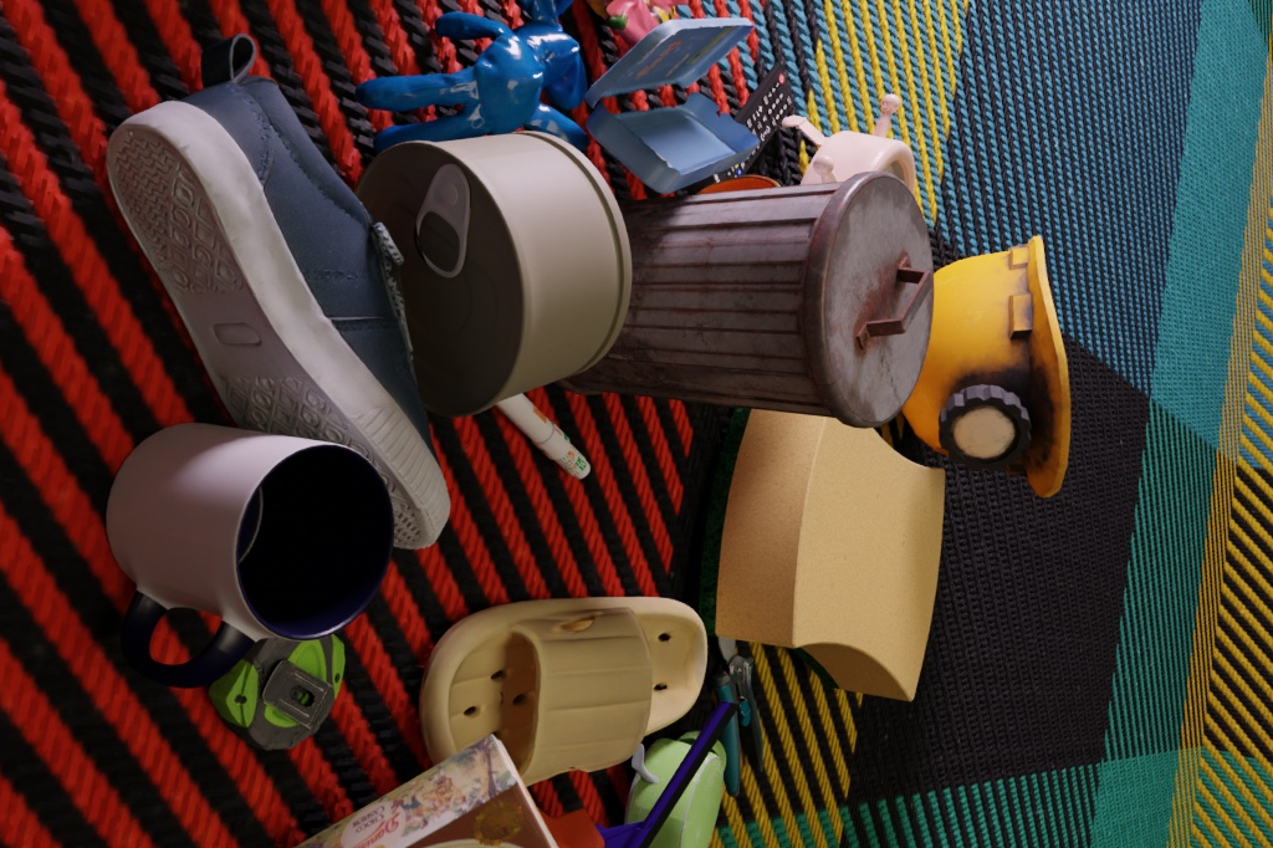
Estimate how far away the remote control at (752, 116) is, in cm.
81.4
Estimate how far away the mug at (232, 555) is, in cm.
47.3
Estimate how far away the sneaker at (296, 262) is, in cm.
51.0
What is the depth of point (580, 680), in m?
0.65
